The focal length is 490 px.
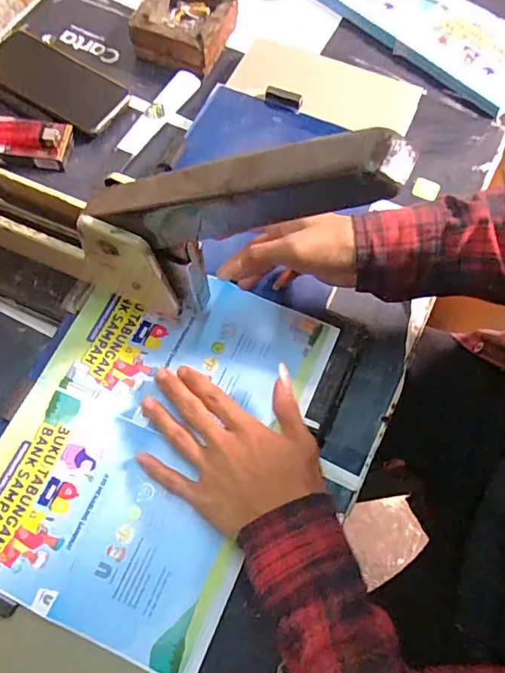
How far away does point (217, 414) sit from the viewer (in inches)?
14.62

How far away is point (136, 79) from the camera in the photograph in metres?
0.600

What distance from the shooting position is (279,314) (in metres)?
0.449

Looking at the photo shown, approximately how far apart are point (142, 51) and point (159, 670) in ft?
2.073

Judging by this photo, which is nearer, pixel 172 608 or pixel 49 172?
pixel 172 608

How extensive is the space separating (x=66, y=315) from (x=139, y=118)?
0.870 ft

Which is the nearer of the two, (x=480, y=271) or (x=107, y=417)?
(x=480, y=271)

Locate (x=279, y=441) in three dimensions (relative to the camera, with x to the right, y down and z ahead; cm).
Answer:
(2.0, 7.8, 35.8)

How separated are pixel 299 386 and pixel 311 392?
0.037 ft

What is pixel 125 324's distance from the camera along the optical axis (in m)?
0.443

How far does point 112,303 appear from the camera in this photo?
447mm

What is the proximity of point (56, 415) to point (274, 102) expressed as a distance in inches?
15.66

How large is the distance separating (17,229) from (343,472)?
337 mm

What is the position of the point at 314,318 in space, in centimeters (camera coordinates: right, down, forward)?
(5.6, -1.6, 44.9)

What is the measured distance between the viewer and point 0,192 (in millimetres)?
465

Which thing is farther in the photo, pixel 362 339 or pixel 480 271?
pixel 362 339

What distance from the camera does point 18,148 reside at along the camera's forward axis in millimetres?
531

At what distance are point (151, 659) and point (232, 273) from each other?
0.938 ft

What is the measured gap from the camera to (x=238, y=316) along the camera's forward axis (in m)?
0.442

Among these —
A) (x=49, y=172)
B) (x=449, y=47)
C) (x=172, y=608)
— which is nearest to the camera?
(x=172, y=608)

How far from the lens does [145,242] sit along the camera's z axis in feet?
1.077

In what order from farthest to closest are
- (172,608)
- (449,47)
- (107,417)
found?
(449,47), (107,417), (172,608)

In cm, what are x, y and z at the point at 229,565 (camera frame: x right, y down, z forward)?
(-1.7, 16.8, 35.2)
